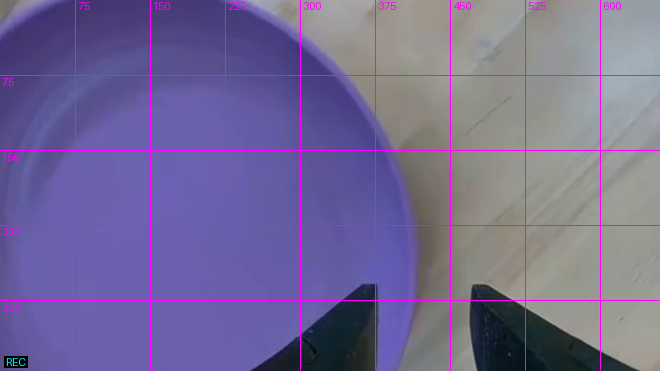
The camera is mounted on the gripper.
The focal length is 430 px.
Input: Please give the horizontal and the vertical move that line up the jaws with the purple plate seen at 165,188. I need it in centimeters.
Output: Left: 10.5 cm, up: 1.2 cm.
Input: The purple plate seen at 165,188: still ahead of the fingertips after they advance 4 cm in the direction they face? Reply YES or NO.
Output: YES.
